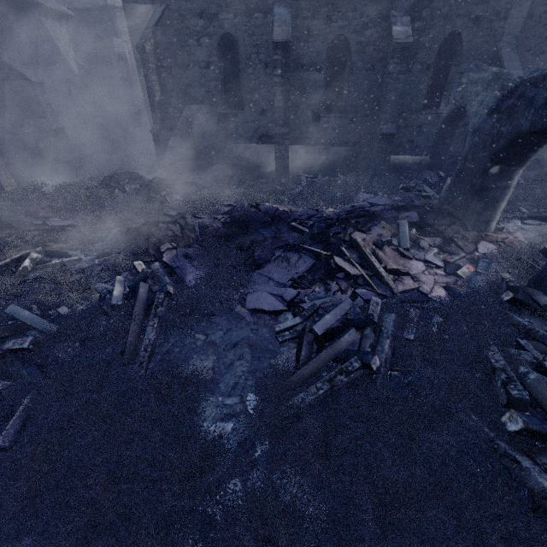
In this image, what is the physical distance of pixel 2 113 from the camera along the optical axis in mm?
12312

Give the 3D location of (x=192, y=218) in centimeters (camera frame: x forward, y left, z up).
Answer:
(830, 245, 167)

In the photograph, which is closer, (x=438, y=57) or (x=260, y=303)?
(x=260, y=303)

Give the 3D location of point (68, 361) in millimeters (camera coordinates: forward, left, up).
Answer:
(4426, 3312, -1431)

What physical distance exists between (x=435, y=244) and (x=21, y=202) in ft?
45.2

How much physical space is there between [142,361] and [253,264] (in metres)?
3.10

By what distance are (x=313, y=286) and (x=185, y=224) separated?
4036mm

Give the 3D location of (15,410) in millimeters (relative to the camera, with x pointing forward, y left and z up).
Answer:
(3746, 3530, -1879)

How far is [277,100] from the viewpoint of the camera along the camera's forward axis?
1064cm

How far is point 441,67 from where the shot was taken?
11.2 meters

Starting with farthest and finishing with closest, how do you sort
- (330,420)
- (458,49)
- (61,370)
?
1. (458,49)
2. (61,370)
3. (330,420)

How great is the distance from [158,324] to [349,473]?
3.67 m

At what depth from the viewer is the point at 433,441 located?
3.32m

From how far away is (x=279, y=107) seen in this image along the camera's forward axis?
10.8 meters

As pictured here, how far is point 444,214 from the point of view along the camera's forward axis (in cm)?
811

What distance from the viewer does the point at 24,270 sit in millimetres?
6461

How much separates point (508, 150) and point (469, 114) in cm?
444

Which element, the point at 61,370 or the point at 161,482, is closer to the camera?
the point at 161,482

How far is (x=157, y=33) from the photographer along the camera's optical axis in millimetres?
10031

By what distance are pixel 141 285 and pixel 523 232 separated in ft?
35.0

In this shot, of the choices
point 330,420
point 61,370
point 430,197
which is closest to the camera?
point 330,420

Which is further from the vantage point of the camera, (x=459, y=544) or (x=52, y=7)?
(x=52, y=7)

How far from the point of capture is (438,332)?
15.0ft
